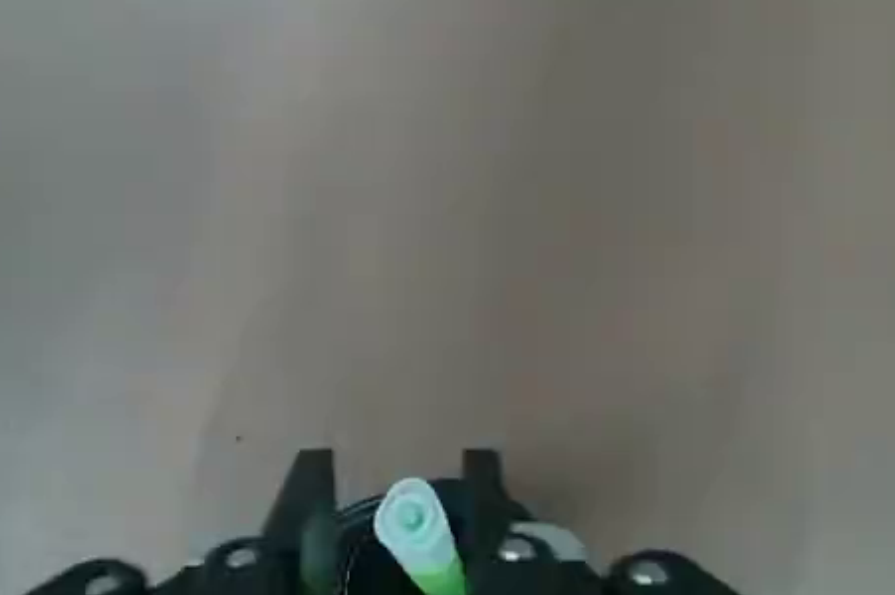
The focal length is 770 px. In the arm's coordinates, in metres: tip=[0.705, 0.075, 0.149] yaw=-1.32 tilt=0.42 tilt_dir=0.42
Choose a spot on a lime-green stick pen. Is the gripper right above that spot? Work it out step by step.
Lime-green stick pen: pixel (421, 540)
Going straight down, the gripper lands at: (403, 486)
Offset right in the image ≈ 0.004 m
Offset up in the image ≈ -0.010 m
Image right, in the arm's axes = (cos(yaw), sin(yaw)) = (cos(-1.32), sin(-1.32)) = (0.248, -0.969)
Image up, in the arm's axes = (-sin(yaw), cos(yaw)) = (0.969, 0.248)
Move = offset right × image right + offset up × image up = 0.004 × (0.248, -0.969) + (-0.010) × (0.969, 0.248) = (-0.009, -0.006) m
New position = tip + move = (0.705, 0.075) + (-0.009, -0.006) = (0.696, 0.069) m
Distance to move = √((-0.009)² + (-0.006)²) = 0.011 m
Lined up (within 0.02 m)? 0.011 < 0.02, so yes
